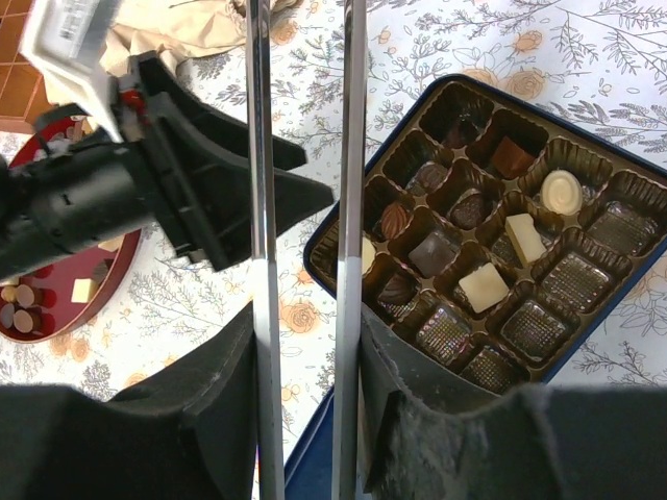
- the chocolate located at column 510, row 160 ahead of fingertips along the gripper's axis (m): 0.171
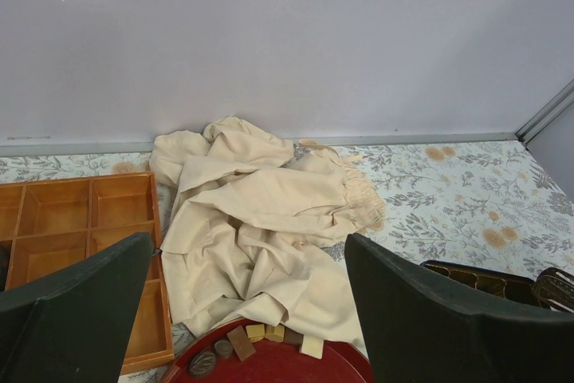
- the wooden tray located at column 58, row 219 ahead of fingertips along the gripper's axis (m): 0.203
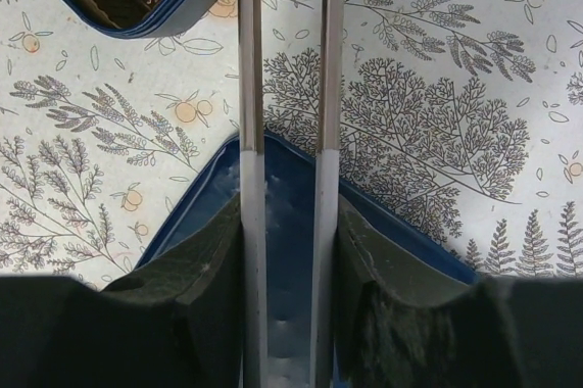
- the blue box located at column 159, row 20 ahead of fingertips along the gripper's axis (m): 0.070
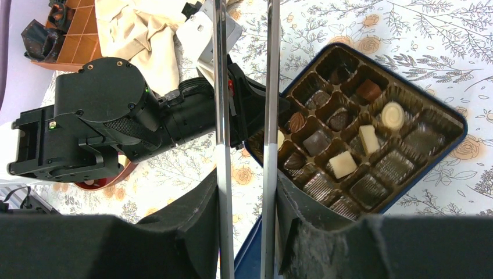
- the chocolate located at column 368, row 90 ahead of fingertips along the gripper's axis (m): 0.163
